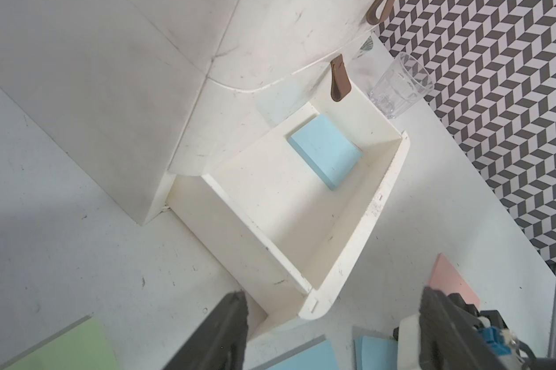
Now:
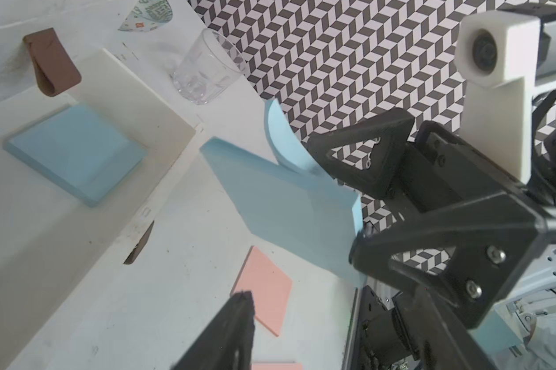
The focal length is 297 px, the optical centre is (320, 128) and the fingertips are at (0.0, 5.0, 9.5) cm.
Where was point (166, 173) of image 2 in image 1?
[387, 169]
